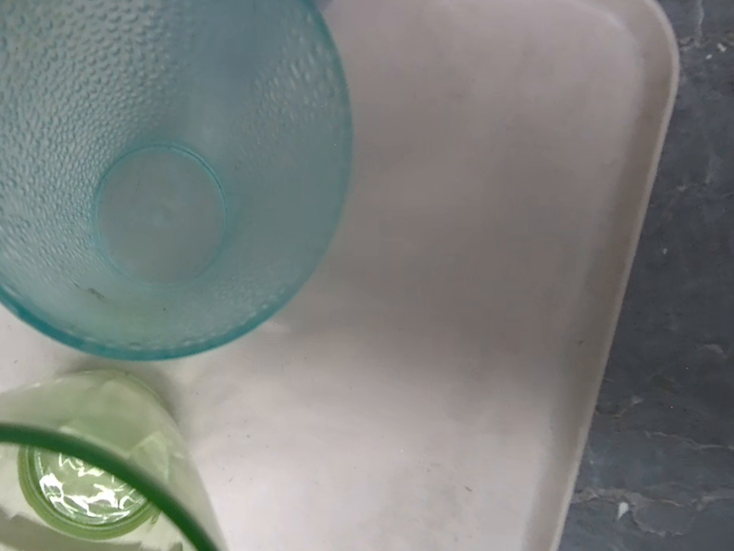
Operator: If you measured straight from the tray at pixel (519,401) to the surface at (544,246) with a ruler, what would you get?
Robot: 0.063 m
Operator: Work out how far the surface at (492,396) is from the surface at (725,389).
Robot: 0.114 m
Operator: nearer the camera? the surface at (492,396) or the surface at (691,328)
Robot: The surface at (492,396)
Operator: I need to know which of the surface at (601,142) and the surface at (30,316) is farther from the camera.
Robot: The surface at (601,142)
